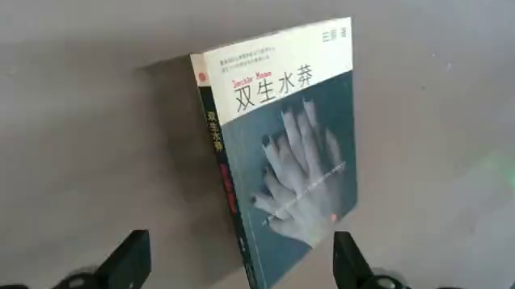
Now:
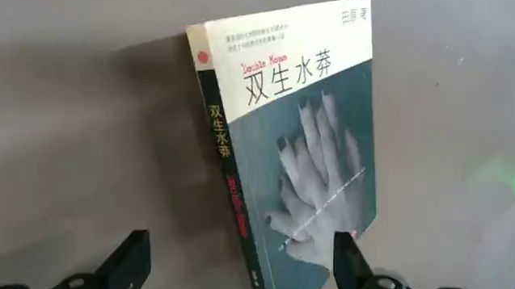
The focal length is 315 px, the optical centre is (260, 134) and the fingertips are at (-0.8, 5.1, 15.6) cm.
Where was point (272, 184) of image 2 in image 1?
[257, 172]
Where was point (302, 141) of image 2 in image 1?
[284, 139]
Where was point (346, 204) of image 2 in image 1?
[326, 192]
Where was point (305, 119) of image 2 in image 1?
[287, 122]
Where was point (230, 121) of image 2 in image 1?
[222, 124]
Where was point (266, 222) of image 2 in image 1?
[251, 201]
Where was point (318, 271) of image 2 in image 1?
[299, 245]
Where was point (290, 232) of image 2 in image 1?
[273, 211]
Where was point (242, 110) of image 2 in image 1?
[232, 115]
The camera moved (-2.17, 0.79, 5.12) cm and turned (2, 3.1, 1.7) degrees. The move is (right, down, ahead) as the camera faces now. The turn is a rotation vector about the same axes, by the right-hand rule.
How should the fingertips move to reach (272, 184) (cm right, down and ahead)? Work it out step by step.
In image 1: (257, 172)
Lens distortion: small
Corrected for the turn = (257, 172) rotated by (-2, -3.1, -1.7) degrees = (241, 184)
Parallax in x = 241 - 272 = -31 px
Pixels from centre = 241 - 260 = -19 px
Depth = (focal length * move right - pixels from centre * move ahead) / parallax = (315 * (-2.17) - (-19) * 5.12) / (-31) = (-683.55 - (-97.28)) / (-31) = -586.27 / (-31) = 18.9 cm
Right of the camera = (x - centre x) * depth / focal length = (272 - 260) * 18.9 / 315 = 0.7 cm
Down from the camera = (y - centre y) * depth / focal length = (184 - 134) * 18.9 / 315 = 3.0 cm
From the fingertips = (right, down, depth) - fingertips = (0.7, 3.0, 18.9) - (-0.8, 5.1, 15.6) = (1.5, -2.1, 3.3) cm
Between the fingers? no
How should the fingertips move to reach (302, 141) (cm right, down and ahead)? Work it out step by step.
In image 1: (284, 139)
Lens distortion: small
Corrected for the turn = (284, 139) rotated by (-2, -3.1, -1.7) degrees = (267, 150)
Parallax in x = 267 - 302 = -35 px
Pixels from centre = 267 - 260 = 7 px
Depth = (focal length * move right - pixels from centre * move ahead) / parallax = (315 * (-2.17) - 7 * 5.12) / (-35) = (-683.55 - 35.84) / (-35) = -719.39 / (-35) = 20.6 cm
Right of the camera = (x - centre x) * depth / focal length = (302 - 260) * 20.6 / 315 = 2.7 cm
Down from the camera = (y - centre y) * depth / focal length = (141 - 134) * 20.6 / 315 = 0.5 cm
From the fingertips = (right, down, depth) - fingertips = (2.7, 0.5, 20.6) - (-0.8, 5.1, 15.6) = (3.5, -4.6, 5.0) cm
Between the fingers? no
